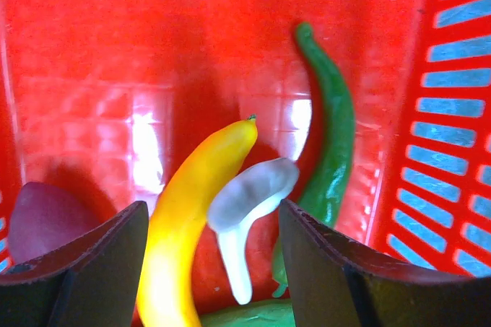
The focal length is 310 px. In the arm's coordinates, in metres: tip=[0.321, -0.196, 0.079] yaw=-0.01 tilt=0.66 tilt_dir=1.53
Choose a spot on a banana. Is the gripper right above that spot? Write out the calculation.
Banana: at (194, 204)
Spot straight below the gripper: (212, 199)
Gap right in the picture: about -0.009 m
Gap up in the picture: about -0.003 m
Picture right, in the arm's axes = (cos(yaw), sin(yaw)) = (cos(-0.01), sin(-0.01)) = (1.000, -0.010)
Picture up, in the arm's axes = (-sin(yaw), cos(yaw)) = (0.010, 1.000)
Move = gap right * picture right + gap up * picture up = -0.009 * (1.000, -0.010) + (-0.003) * (0.010, 1.000) = (-0.009, -0.003) m
Target = tip + move = (0.321, -0.196) + (-0.009, -0.003) = (0.312, -0.199) m
Length of the move = sqrt((-0.009)^2 + (-0.003)^2) = 0.009 m
Lined up (within 0.02 m)? 0.009 < 0.02, so yes
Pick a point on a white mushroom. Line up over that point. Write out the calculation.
White mushroom: at (252, 193)
Spot straight below the gripper: (212, 199)
Gap right in the picture: about 0.021 m
Gap up in the picture: about 0.002 m
Picture right, in the arm's axes = (cos(yaw), sin(yaw)) = (cos(-0.01), sin(-0.01)) = (1.000, -0.010)
Picture up, in the arm's axes = (-sin(yaw), cos(yaw)) = (0.010, 1.000)
Move = gap right * picture right + gap up * picture up = 0.021 * (1.000, -0.010) + 0.002 * (0.010, 1.000) = (0.021, 0.002) m
Target = tip + move = (0.321, -0.196) + (0.021, 0.002) = (0.342, -0.194) m
Length of the move = sqrt(0.021^2 + 0.002^2) = 0.021 m
Lined up before the move (within 0.02 m)? 0.021 >= 0.02, so no
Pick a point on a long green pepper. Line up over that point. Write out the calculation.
Long green pepper: at (331, 139)
Spot straight below the gripper: (212, 199)
Gap right in the picture: about 0.072 m
Gap up in the picture: about 0.027 m
Picture right, in the arm's axes = (cos(yaw), sin(yaw)) = (cos(-0.01), sin(-0.01)) = (1.000, -0.010)
Picture up, in the arm's axes = (-sin(yaw), cos(yaw)) = (0.010, 1.000)
Move = gap right * picture right + gap up * picture up = 0.072 * (1.000, -0.010) + 0.027 * (0.010, 1.000) = (0.072, 0.026) m
Target = tip + move = (0.321, -0.196) + (0.072, 0.026) = (0.393, -0.170) m
Length of the move = sqrt(0.072^2 + 0.026^2) = 0.077 m
Lined up before the move (within 0.02 m)? 0.077 >= 0.02, so no
